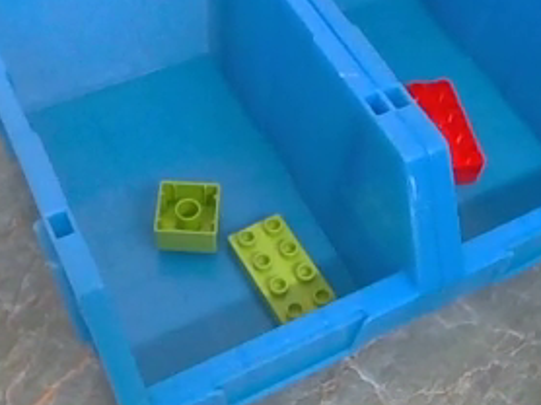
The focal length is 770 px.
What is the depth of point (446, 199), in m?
0.331
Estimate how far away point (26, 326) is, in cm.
38.5
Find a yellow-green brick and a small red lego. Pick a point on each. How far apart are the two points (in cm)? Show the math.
Yellow-green brick: at (267, 246), depth ≈ 40.1 cm
Small red lego: at (466, 164), depth ≈ 43.0 cm
Offset in the image plane ≈ 12.0 cm
Depth offset = 43.0 − 40.1 = 2.9 cm
Distance = √(offset in the image plane² + depth offset²) = √(12.0² + 2.9²) = 12.3 cm
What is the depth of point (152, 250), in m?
0.410
